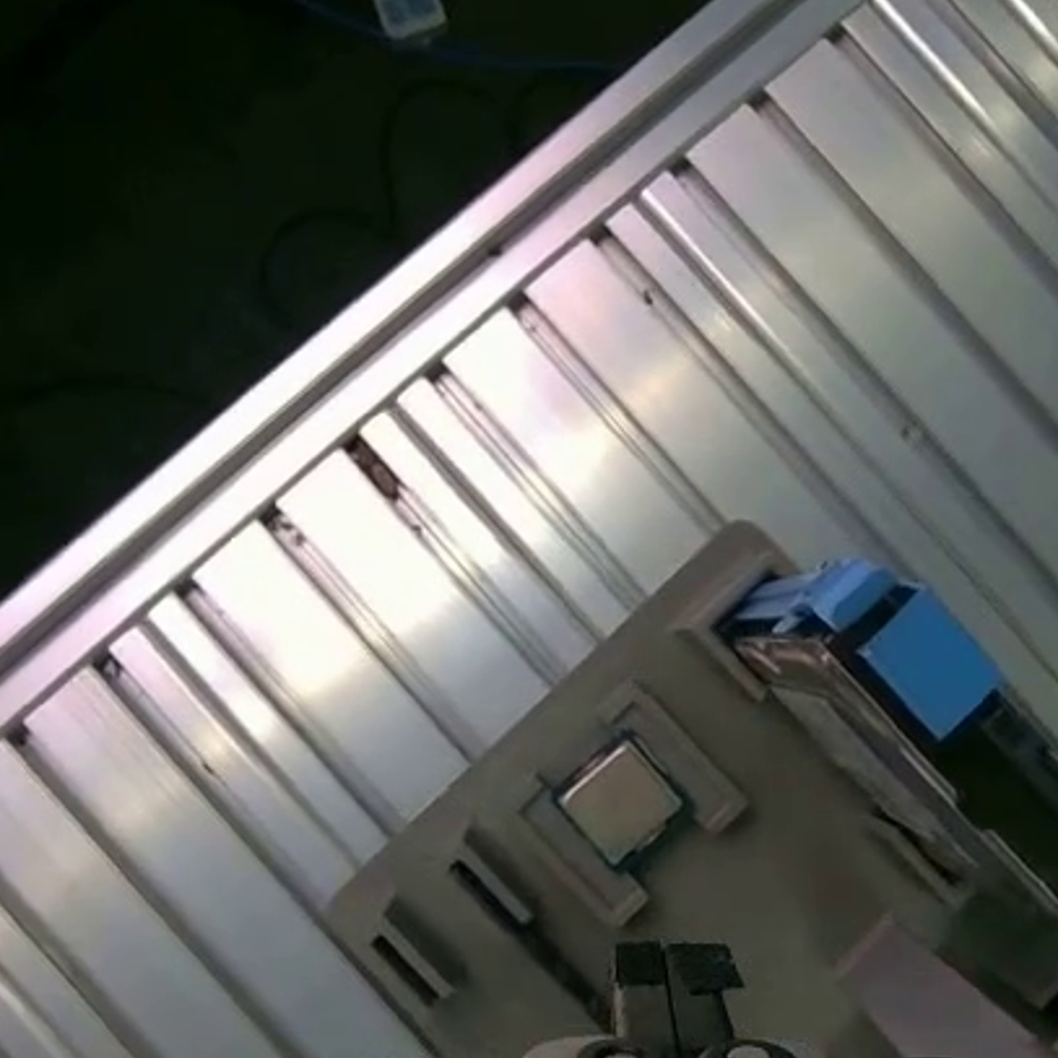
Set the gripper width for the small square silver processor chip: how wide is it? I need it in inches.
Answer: 1.3 inches
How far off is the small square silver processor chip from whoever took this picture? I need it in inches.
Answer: 13.9 inches
